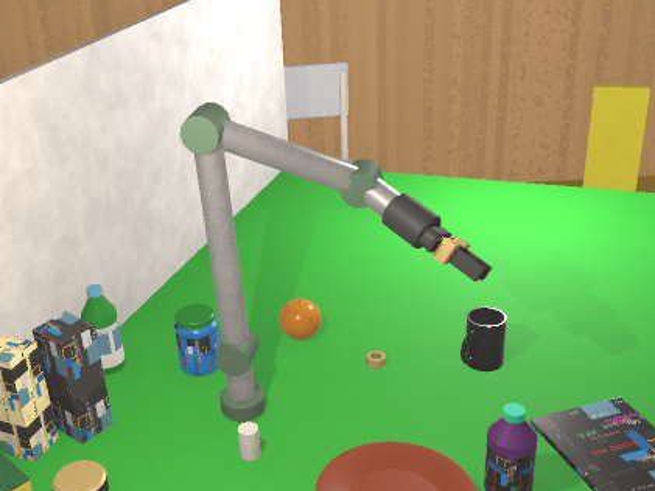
### depth from camera for the can near (80, 485)
about 1.2 m

### What's the range from the camera to the bottle near (511, 457)?
about 1.2 m

### From where this photo was taken, how far away is the point at (548, 418)?
about 1.4 m

### For the point at (39, 406) and the point at (263, 25), which is farther from the camera?
the point at (263, 25)

